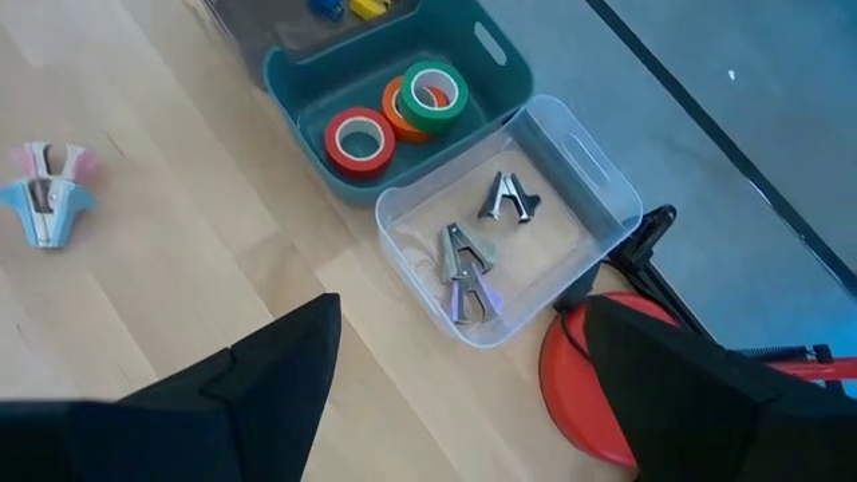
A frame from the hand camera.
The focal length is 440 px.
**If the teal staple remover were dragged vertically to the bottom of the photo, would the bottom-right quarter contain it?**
no

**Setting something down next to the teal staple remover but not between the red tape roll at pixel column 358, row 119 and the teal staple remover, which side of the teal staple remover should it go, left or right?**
left

